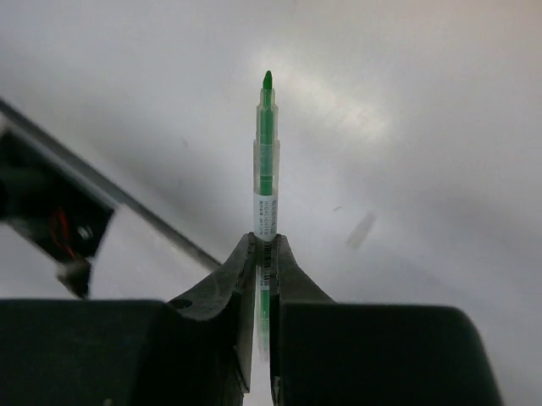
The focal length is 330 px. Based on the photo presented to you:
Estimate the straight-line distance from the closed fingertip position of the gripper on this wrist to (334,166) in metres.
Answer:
0.15

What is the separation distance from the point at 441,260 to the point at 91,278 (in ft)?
1.25

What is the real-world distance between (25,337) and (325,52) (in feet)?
0.95

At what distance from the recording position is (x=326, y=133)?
0.28 metres

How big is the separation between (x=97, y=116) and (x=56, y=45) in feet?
0.33

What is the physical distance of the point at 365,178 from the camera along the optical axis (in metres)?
0.28

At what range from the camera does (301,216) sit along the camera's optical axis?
300 millimetres

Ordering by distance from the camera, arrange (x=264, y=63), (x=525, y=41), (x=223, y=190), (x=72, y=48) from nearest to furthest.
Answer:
1. (x=525, y=41)
2. (x=264, y=63)
3. (x=223, y=190)
4. (x=72, y=48)

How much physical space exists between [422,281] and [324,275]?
8.1cm

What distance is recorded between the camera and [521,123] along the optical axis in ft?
0.78

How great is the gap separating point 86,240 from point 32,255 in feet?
0.35

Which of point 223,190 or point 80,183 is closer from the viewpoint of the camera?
point 223,190

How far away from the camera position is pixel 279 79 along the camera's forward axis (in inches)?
11.55

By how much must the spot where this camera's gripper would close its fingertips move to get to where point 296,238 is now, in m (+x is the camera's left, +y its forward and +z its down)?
(-0.023, 0.154, 0.016)

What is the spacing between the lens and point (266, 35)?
0.961 feet

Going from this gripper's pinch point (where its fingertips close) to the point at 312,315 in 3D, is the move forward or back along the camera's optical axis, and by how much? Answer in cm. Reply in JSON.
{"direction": "back", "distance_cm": 11.6}

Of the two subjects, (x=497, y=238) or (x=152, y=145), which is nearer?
(x=497, y=238)

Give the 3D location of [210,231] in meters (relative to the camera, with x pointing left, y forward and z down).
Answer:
(0.068, 0.333, 0.031)

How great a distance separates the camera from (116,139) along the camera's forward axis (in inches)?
14.21

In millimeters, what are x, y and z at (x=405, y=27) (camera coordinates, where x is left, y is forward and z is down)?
(-98, 255, -134)

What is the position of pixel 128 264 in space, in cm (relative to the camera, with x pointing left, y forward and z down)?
(16.6, 36.6, 7.1)

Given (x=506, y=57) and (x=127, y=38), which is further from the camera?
(x=127, y=38)

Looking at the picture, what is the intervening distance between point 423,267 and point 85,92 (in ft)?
1.28

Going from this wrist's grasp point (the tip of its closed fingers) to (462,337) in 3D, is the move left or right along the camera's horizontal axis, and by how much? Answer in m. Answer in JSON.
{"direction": "right", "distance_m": 0.024}

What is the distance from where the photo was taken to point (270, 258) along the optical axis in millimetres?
124

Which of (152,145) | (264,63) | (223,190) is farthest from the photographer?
(152,145)

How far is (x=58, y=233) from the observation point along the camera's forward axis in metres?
0.40
